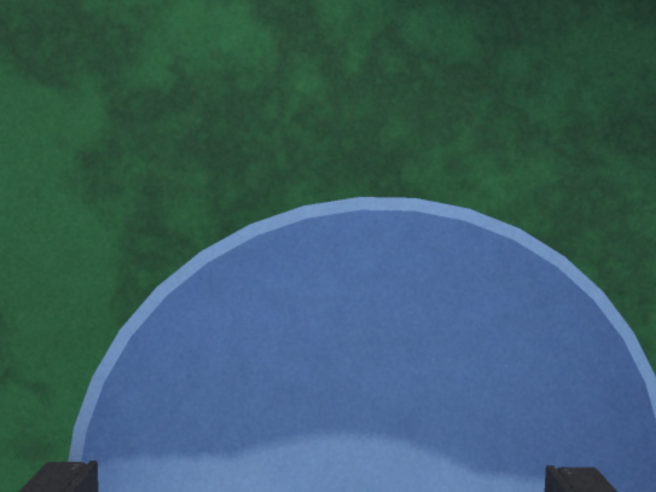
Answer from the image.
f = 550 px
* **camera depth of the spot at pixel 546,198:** 6.9 inches
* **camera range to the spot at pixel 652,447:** 5.5 inches
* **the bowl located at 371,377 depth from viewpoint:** 6.9 inches
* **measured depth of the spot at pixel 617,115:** 6.8 inches
